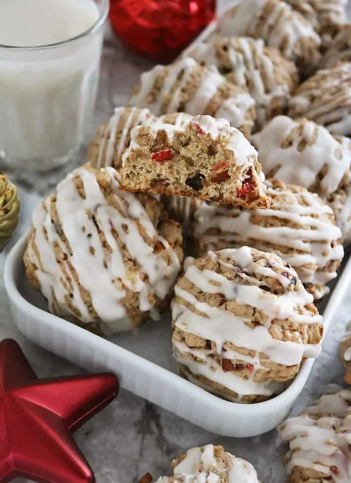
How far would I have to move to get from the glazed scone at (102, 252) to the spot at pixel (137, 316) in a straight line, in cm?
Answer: 3.7 centimetres
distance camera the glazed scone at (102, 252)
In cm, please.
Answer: 41.0 centimetres
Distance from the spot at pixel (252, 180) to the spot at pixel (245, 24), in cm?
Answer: 17.6 centimetres
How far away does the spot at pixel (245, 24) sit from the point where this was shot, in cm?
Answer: 53.8 centimetres
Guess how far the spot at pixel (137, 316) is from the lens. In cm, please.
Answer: 43.0 centimetres
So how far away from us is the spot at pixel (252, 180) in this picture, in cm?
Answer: 39.0 centimetres
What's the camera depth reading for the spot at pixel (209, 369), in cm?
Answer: 40.4 centimetres
